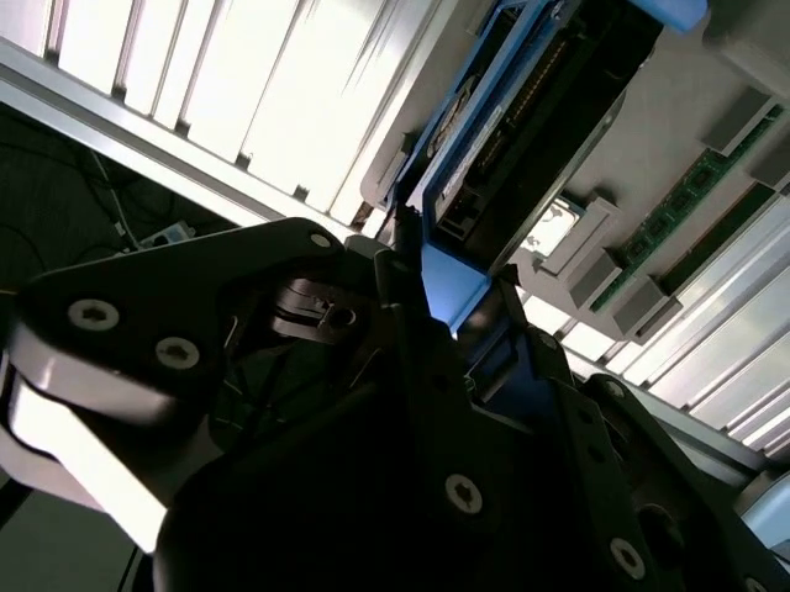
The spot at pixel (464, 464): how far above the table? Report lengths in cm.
about 23.7 centimeters

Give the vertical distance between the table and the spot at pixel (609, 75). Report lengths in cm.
about 15.2 centimeters

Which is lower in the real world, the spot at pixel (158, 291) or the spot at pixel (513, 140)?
the spot at pixel (513, 140)

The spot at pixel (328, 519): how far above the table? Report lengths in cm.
about 24.7 centimeters

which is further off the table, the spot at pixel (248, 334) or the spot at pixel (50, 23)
the spot at pixel (248, 334)

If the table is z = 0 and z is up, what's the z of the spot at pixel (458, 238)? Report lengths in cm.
about 16.3 centimeters

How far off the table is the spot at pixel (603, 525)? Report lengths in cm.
about 23.9 centimeters

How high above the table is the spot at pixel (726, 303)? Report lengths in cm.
about 0.0 centimeters

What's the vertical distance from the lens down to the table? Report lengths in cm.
about 28.5 centimeters

